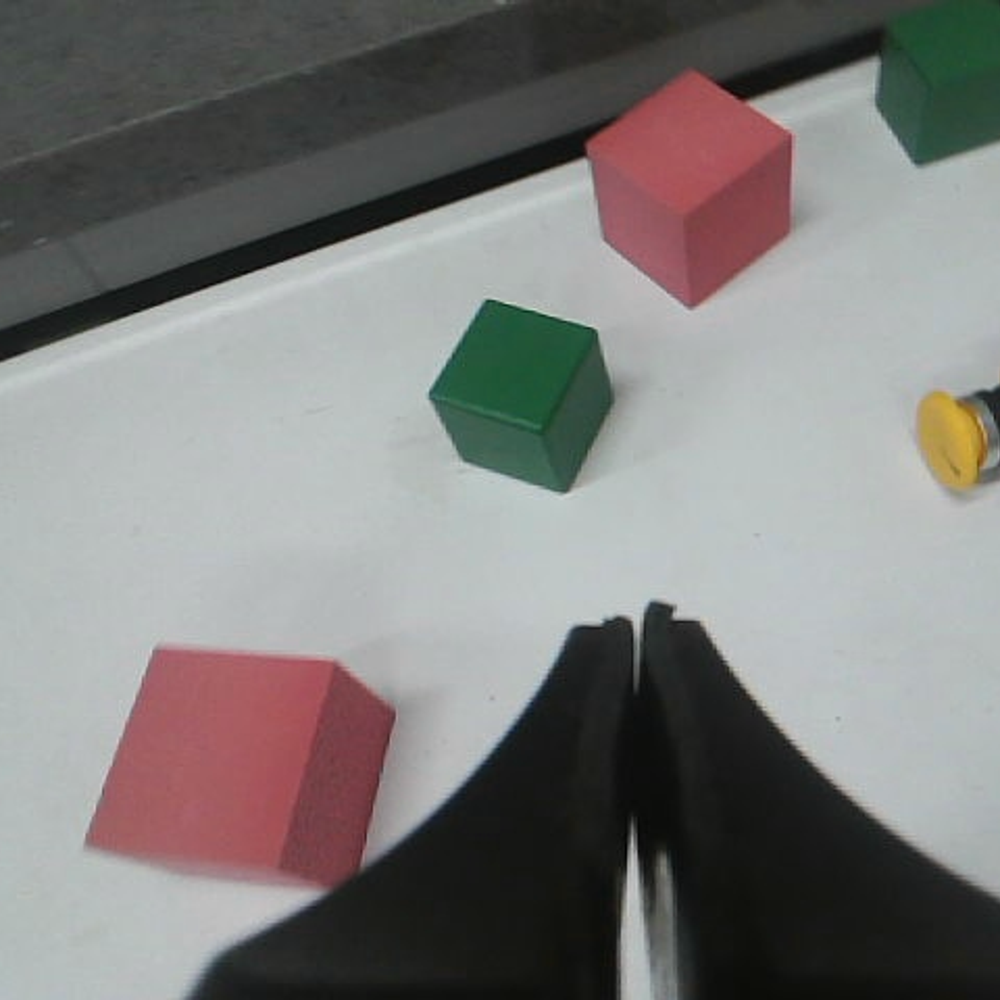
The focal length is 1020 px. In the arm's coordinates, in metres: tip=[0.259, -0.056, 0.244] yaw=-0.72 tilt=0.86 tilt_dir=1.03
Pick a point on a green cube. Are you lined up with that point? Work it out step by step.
Green cube: at (519, 396)
Spot straight below the gripper: (753, 915)
Gap right in the image ≈ -0.074 m
Gap up in the image ≈ 0.163 m
Image right, in the arm's axes = (cos(yaw), sin(yaw)) = (cos(-0.72), sin(-0.72)) = (0.752, -0.659)
Image up, in the arm's axes = (-sin(yaw), cos(yaw)) = (0.659, 0.752)
Move = gap right · image right + gap up · image up = -0.074 · (0.752, -0.659) + 0.163 · (0.659, 0.752) = (0.052, 0.171) m
Goal = tip + move = (0.259, -0.056) + (0.052, 0.171) = (0.311, 0.115) m
Distance to move = √(0.052² + 0.171²) = 0.179 m
Lined up (within 0.02 m)? 0.179 ≥ 0.02, so no
